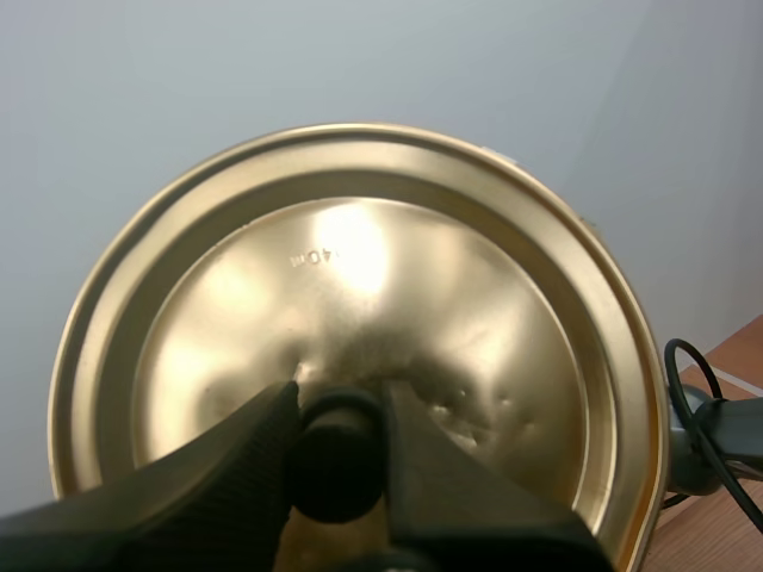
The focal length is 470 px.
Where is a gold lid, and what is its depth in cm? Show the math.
Pixel: (358, 323)
Opposite edges: (82, 291), (658, 367)
Size in pixels = sqrt((658 - 82)^2 + (367 - 291)^2) = 581 px
Actual size ≈ 15.9 cm
Distance from the camera = focal length * actual size / size in pixels = 470 * 15.9 / 581 = 12.9 cm
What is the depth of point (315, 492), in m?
0.107
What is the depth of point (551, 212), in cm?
12.5
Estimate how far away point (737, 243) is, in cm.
62.4
